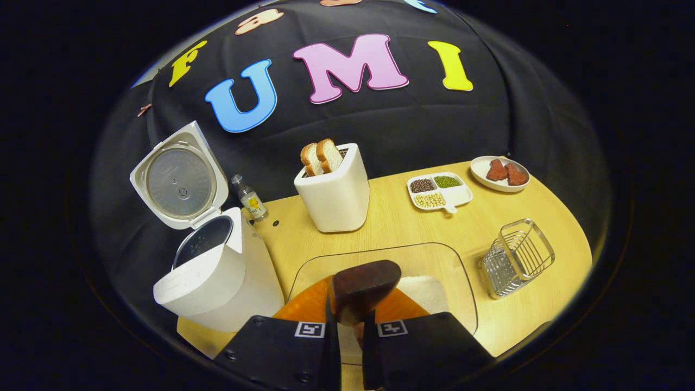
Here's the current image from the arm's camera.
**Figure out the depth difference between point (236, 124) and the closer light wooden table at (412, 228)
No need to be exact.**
7 inches

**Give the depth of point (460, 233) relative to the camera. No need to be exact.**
11 inches

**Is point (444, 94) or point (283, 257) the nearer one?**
Point (283, 257)

